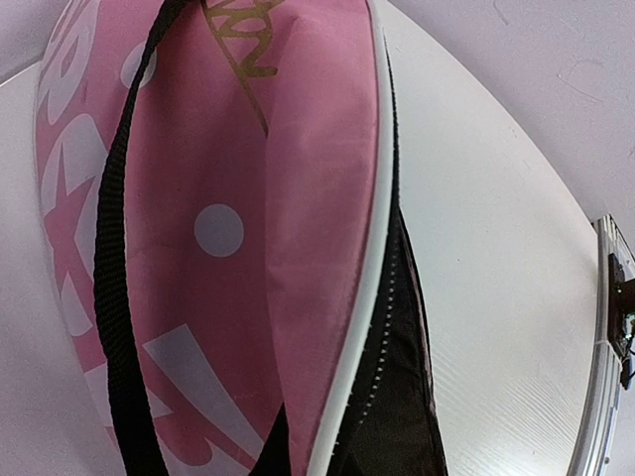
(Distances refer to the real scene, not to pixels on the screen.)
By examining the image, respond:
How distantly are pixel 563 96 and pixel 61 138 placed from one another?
2.204ft

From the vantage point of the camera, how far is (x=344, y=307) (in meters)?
0.064

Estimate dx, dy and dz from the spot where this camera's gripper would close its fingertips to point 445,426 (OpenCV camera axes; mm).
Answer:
(109, 101, 128)

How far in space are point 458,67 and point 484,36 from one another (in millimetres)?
85

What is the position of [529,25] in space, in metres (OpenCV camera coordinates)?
(0.361, -0.338, 0.396)

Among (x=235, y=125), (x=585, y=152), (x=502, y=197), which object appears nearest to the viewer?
(x=235, y=125)

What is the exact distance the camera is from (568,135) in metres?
0.469

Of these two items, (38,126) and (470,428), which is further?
(470,428)

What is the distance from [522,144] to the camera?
0.466 m

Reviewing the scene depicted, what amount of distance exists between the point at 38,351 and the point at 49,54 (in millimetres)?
221

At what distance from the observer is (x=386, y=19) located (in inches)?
17.45

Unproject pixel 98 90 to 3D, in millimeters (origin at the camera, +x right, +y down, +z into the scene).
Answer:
(-111, -76, 146)

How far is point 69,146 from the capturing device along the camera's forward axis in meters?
0.154

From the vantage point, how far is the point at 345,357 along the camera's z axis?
2.37 inches

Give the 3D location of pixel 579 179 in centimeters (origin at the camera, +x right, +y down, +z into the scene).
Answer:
(52.5, -10.1, 50.1)

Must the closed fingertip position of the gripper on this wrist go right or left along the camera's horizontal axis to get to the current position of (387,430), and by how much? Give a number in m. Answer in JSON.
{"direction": "right", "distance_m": 0.054}

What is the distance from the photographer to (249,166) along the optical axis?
0.343 ft

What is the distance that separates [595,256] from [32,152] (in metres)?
0.781

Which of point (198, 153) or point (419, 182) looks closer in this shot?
point (198, 153)

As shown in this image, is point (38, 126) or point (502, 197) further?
point (502, 197)

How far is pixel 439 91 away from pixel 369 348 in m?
0.437

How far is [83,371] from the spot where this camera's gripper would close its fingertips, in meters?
0.138

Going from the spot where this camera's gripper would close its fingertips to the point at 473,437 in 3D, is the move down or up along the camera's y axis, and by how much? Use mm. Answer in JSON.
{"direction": "down", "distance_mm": 122}

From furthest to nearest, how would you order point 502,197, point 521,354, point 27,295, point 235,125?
point 502,197 → point 521,354 → point 27,295 → point 235,125

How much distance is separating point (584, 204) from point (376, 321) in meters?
0.712

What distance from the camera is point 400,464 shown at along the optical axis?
191mm

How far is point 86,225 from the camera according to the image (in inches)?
5.87
